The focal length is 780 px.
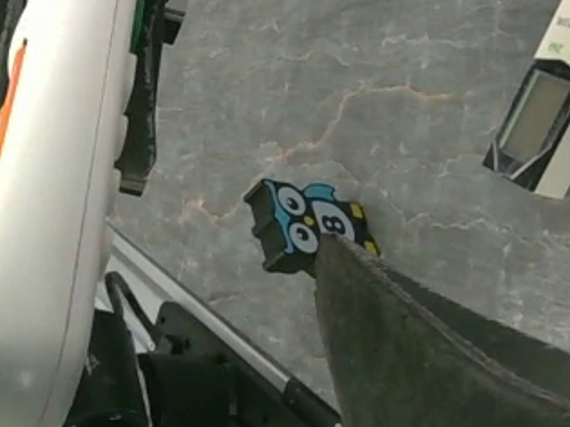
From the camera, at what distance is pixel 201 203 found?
59.3 cm

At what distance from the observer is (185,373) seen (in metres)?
0.493

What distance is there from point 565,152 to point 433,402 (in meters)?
0.274

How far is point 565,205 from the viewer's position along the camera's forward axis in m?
0.368

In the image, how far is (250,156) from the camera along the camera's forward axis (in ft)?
1.808

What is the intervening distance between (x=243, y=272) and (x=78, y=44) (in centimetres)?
41.7

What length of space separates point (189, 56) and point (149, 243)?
158 mm

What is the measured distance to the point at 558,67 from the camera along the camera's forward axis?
34.8 centimetres

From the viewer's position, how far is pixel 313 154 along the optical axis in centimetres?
49.9

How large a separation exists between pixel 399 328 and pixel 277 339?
39.8 centimetres

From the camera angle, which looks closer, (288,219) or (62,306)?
(62,306)

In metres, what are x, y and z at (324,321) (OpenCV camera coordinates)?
(0.006, 0.020, 0.149)

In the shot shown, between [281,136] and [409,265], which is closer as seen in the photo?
[409,265]

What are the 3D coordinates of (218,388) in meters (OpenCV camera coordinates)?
(-0.044, 0.110, 0.501)

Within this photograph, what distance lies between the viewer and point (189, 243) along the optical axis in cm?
59.8

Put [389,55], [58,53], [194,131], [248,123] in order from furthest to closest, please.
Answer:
[194,131]
[248,123]
[389,55]
[58,53]

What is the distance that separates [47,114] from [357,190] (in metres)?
0.355

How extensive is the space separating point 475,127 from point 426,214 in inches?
1.98

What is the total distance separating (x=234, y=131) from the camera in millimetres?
571

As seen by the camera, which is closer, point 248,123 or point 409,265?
point 409,265

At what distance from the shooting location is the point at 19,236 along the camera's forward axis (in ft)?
0.361

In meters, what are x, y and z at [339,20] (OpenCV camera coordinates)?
(0.032, -0.120, 0.498)

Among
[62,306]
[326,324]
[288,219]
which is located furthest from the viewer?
[288,219]
